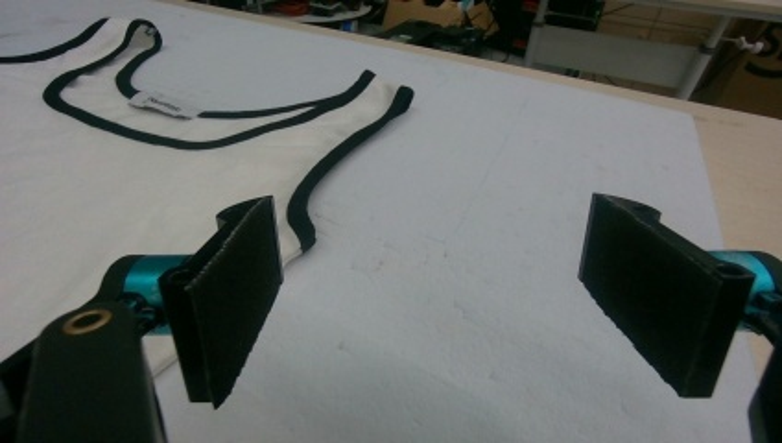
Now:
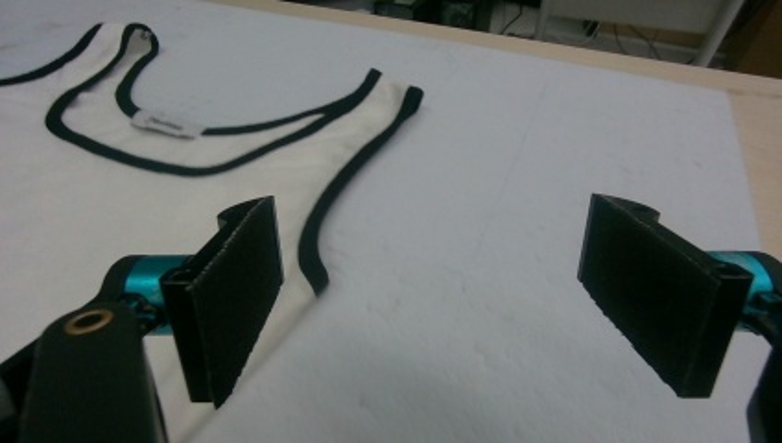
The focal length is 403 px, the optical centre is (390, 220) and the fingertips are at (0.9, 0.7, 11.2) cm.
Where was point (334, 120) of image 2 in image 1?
[326, 112]
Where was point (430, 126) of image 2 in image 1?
[418, 123]
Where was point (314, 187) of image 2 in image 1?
[305, 163]
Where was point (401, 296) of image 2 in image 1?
[385, 258]
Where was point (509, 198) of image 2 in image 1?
[491, 184]
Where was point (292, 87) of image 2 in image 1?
[288, 83]
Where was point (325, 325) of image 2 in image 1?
[310, 278]
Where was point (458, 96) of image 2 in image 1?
[446, 101]
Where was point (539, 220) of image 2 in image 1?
[518, 204]
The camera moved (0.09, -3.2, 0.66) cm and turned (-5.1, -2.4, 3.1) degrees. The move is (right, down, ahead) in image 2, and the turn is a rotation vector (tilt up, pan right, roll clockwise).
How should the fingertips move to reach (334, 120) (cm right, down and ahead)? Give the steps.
In image 1: (326, 112)
Lens distortion: small
Without the rotation = (326, 112) rotated by (5.1, 2.4, -3.1) degrees = (335, 77)
Parallax in y = 77 - 120 = -43 px
Pixels from centre = 77 - 220 = -143 px
Depth = (focal length * move down - pixels from centre * move ahead) / parallax = (403 * (-3.2) - (-143) * 0.66) / (-43) = (-1289.6 - (-94.38)) / (-43) = -1195.22 / (-43) = 27.8 cm
Right of the camera = (x - centre x) * depth / focal length = (334 - 390) * 27.8 / 403 = -3.9 cm
Down from the camera = (y - centre y) * depth / focal length = (120 - 220) * 27.8 / 403 = -6.9 cm
Offset = (right, down, depth) - fingertips = (-3.9, -6.9, 27.8) - (0.9, 0.7, 11.2) = (-4.8, -7.6, 16.6) cm
Would the fingertips close on that exact spot? no
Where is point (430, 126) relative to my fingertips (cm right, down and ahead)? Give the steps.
In image 1: (418, 123)
Lens distortion: small
Without the rotation = (418, 123) rotated by (5.1, 2.4, -3.1) degrees = (430, 82)
Parallax in y = 82 - 126 = -44 px
Pixels from centre = 82 - 220 = -138 px
Depth = (focal length * move down - pixels from centre * move ahead) / parallax = (403 * (-3.2) - (-138) * 0.66) / (-44) = (-1289.6 - (-91.08)) / (-44) = -1198.52 / (-44) = 27.2 cm
Right of the camera = (x - centre x) * depth / focal length = (430 - 390) * 27.2 / 403 = 2.7 cm
Down from the camera = (y - centre y) * depth / focal length = (126 - 220) * 27.2 / 403 = -6.3 cm
Offset = (right, down, depth) - fingertips = (2.7, -6.3, 27.2) - (0.9, 0.7, 11.2) = (1.8, -7.0, 16.0) cm
Would the fingertips close on that exact spot? no
